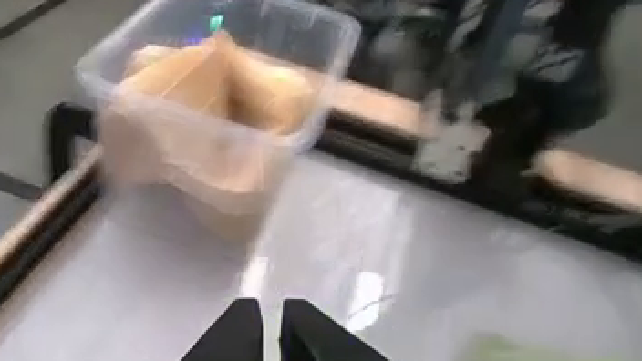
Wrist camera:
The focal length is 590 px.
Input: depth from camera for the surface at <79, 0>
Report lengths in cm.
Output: It's roughly 283 centimeters from the lens.
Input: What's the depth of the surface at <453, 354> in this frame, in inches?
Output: Roughly 20 inches.
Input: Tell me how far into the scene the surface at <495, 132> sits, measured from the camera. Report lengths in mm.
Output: 659 millimeters from the camera.
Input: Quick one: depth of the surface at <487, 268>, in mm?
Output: Its depth is about 607 millimeters.
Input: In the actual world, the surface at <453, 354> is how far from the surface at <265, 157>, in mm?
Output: roughly 233 millimeters
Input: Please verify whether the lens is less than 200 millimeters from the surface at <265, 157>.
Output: no
